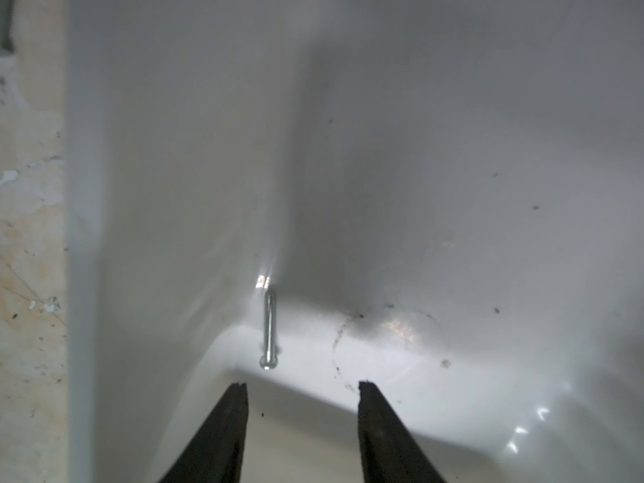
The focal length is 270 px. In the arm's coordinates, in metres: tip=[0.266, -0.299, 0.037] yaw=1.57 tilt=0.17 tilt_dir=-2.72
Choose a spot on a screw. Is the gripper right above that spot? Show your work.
Screw: pixel (269, 361)
Spot straight below the gripper: (313, 347)
Gap right in the image ≈ -0.020 m
Gap up in the image ≈ -0.008 m
Image right, in the arm's axes = (cos(yaw), sin(yaw)) = (cos(1.57), sin(1.57)) = (0.001, 1.000)
Image up, in the arm's axes = (-sin(yaw), cos(yaw)) = (-1.000, 0.001)
Move = gap right * image right + gap up * image up = -0.020 * (0.001, 1.000) + (-0.008) * (-1.000, 0.001) = (0.008, -0.020) m
New position = tip + move = (0.266, -0.299) + (0.008, -0.020) = (0.274, -0.319) m
Length of the move = sqrt(0.008^2 + (-0.020)^2) = 0.022 m
Lined up (within 0.02 m)? 0.022 >= 0.02, so no
